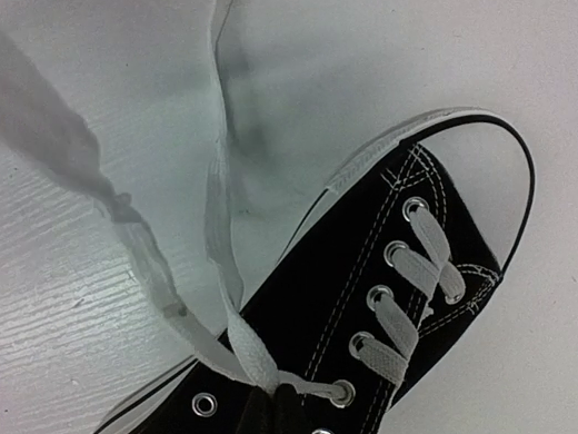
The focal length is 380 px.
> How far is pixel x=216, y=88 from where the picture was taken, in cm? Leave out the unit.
15.4
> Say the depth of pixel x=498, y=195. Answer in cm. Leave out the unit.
14.0
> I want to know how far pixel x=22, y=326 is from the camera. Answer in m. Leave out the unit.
0.134
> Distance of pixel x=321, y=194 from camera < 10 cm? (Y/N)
N
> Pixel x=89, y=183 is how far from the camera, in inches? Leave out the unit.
5.6
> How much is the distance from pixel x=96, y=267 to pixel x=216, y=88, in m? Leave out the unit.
0.090
